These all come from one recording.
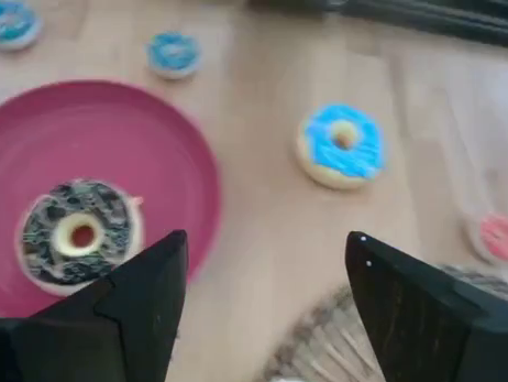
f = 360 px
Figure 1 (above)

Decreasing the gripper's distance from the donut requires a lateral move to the left.
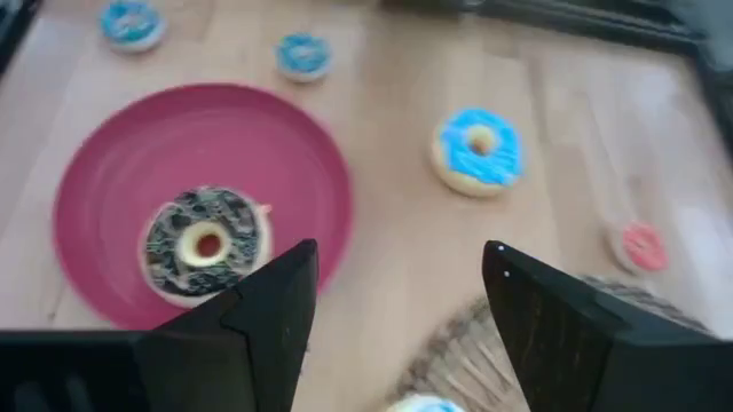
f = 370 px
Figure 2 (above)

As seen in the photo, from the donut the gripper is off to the right.
